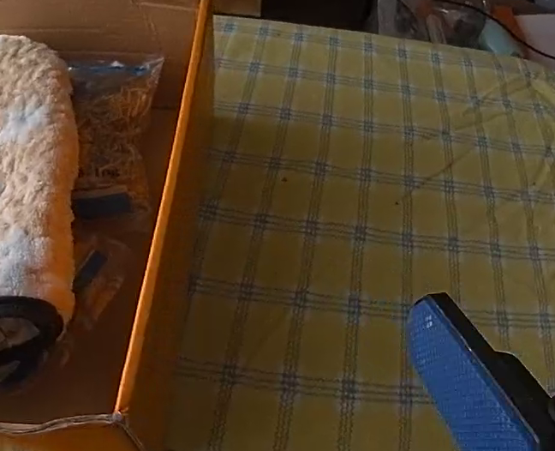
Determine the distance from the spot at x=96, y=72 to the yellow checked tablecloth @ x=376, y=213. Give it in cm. 19.8
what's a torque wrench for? It tightens a bolt or nut to a specific torque.
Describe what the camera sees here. An open cardboard box holding a fluffy beige item and some clear plastic bags sits beside a yellowish cloth with a blue plaid pattern, with a blue and black gripper finger at the lower right.
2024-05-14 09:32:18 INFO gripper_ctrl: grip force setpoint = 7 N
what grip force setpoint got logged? The logged grip force setpoint is 7 N.
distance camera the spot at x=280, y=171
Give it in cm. 32.8
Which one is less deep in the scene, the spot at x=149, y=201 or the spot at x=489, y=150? spot at x=149, y=201
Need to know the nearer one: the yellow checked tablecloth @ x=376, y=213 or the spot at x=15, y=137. spot at x=15, y=137
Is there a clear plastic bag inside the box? Yes, there's a clear plastic bag in the box.
